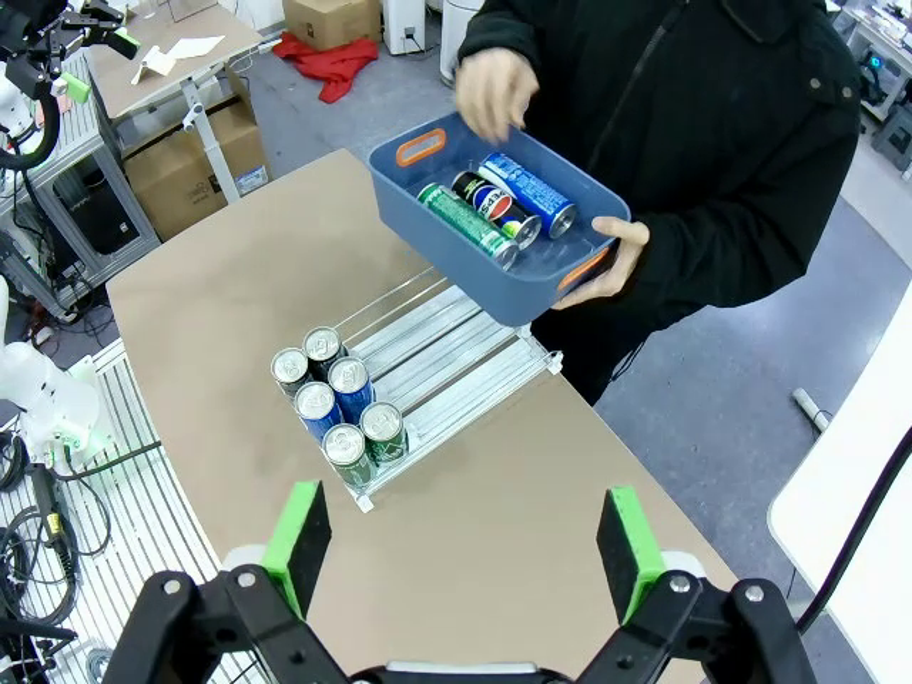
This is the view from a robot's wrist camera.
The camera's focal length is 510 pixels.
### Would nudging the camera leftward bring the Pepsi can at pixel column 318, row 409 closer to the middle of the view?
yes

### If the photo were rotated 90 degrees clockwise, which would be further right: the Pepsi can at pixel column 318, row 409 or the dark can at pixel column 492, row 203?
the dark can

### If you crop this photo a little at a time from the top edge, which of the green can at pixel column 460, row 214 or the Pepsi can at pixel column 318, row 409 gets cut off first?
the green can

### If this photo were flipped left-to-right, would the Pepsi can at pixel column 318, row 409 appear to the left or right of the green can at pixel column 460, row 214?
right

